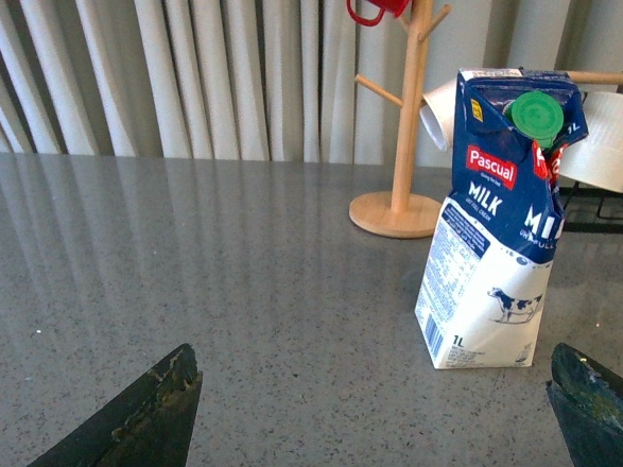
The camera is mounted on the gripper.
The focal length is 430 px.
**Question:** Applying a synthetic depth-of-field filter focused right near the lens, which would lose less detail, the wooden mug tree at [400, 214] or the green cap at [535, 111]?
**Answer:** The green cap

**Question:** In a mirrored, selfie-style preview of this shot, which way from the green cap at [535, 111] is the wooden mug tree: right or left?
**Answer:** Right

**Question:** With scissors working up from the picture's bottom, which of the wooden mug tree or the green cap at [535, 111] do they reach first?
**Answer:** The wooden mug tree

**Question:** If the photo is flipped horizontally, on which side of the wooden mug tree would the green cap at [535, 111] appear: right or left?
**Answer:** Left

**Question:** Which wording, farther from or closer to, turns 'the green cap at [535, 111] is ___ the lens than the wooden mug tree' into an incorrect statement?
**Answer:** Farther from

